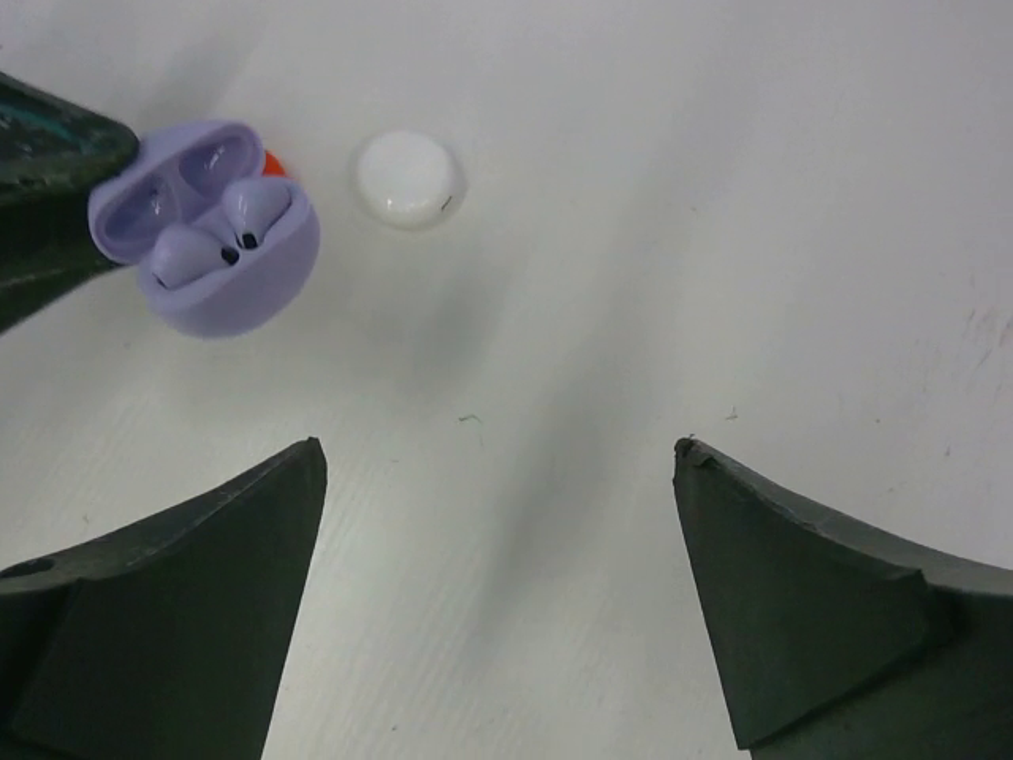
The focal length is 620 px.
### How far away from the viewer does the purple charging case sit? Report lengths in centimetres.
14.9 centimeters

### Not the length, the width: how wide is the purple earbud at (255,201)? Report lengths in centimetres.
1.4 centimeters

### Next, the distance between the purple charging case at (184,167) and the purple earbud at (255,201). Report lengths in centimetres.
1.8 centimeters

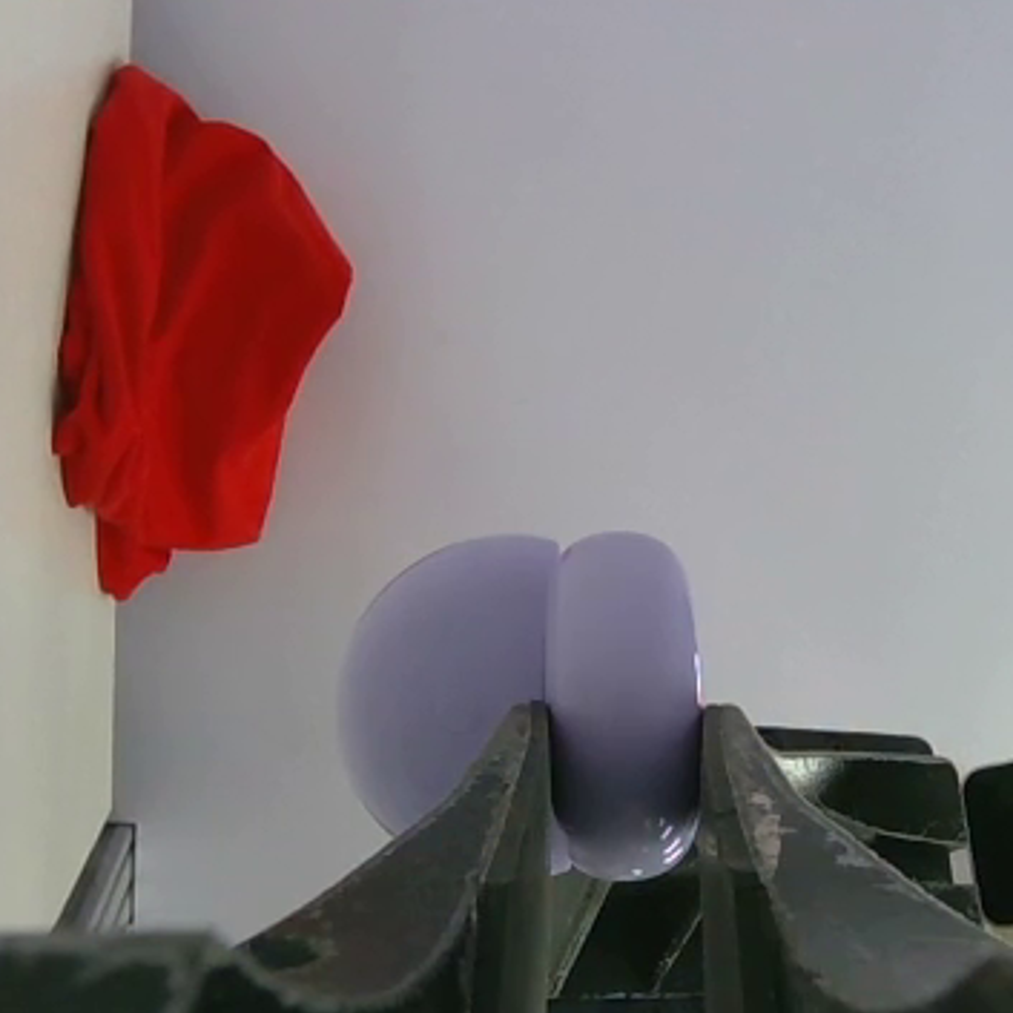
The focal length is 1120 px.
### How far away from the viewer does the purple disc at (621,627) sit? Report lengths in centimetres.
13.9 centimeters

### Not the length, the width: how wide is the purple disc at (621,627)? Report lengths in centimetres.
1.8 centimeters

